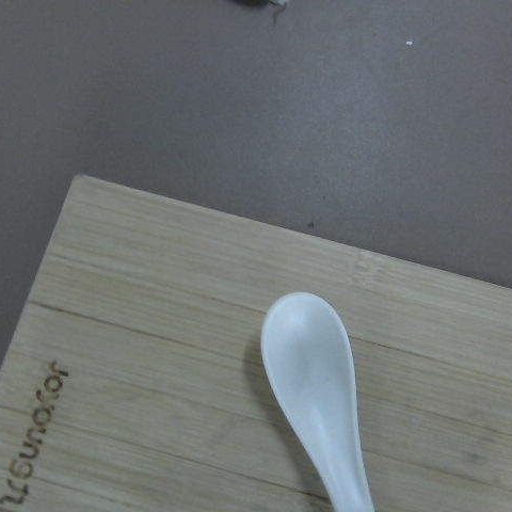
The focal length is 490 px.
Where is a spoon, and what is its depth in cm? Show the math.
Pixel: (304, 338)
Opposite edges: (284, 412), (355, 398)
Size in the image = √((355 - 284)² + (412 - 398)²) = 72 px
Real size ≈ 3.1 cm
Depth = focal length · real size / size in the image = 490 · 3.1 / 72 = 21.1 cm
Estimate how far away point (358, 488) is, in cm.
19.3
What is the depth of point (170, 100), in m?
0.256
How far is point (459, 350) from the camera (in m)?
0.223
